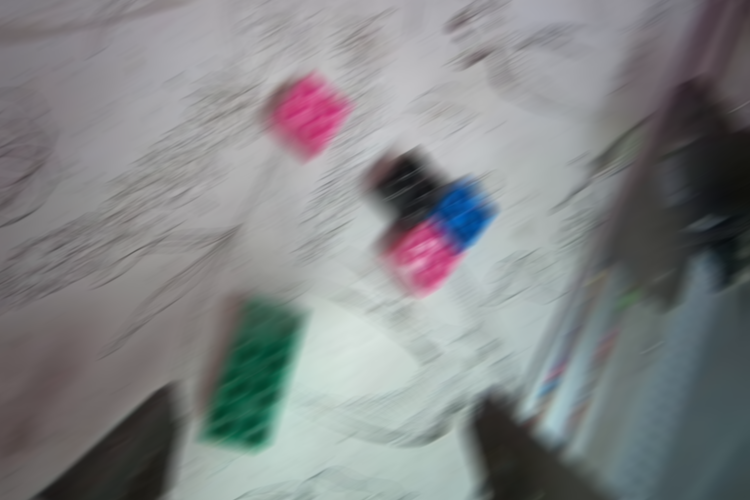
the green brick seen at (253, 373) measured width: 3.2 centimeters
